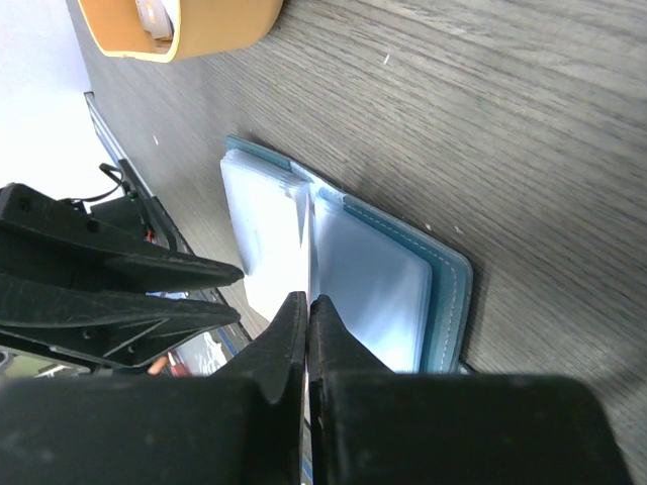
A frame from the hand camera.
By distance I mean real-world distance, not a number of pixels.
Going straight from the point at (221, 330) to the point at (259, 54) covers 325 millimetres.
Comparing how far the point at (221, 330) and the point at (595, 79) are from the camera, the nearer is the point at (595, 79).
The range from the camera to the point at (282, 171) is 199 millimetres.
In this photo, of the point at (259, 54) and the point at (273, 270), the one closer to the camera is the point at (259, 54).
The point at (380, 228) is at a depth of 150 millimetres.
